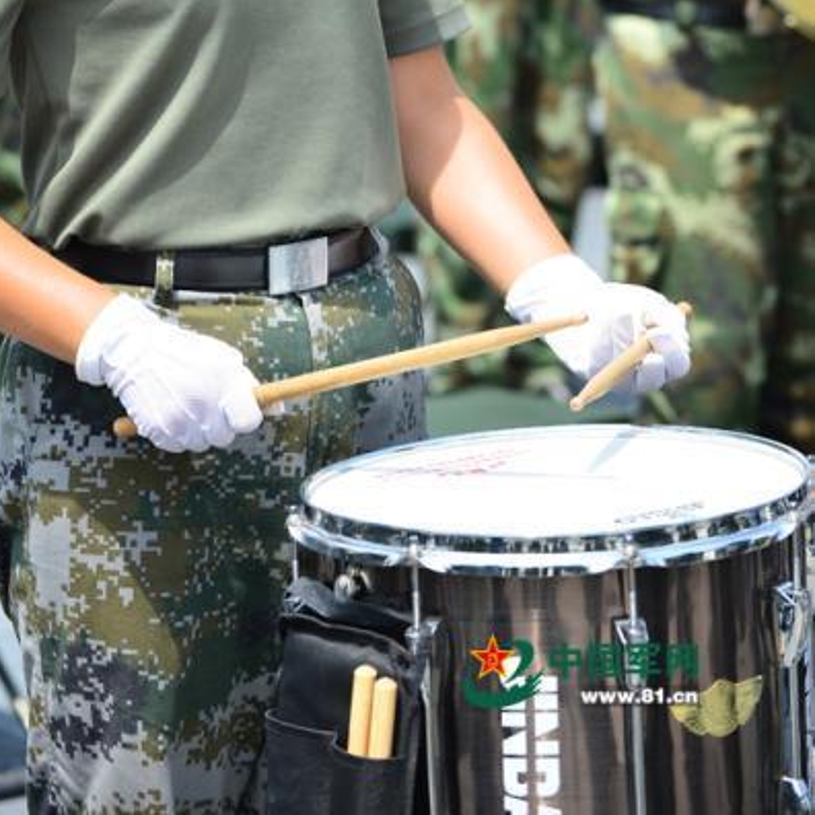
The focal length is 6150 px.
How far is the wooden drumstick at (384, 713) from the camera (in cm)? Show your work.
Endpoints: (386, 676), (379, 760)
Real size ≈ 6.6 cm
Size in pixels = √((386 − 379)² + (760 − 676)²) = 84 px
Depth = focal length × real size ÷ size in pixels = 6150 × 6.6 ÷ 84 = 483.2 cm
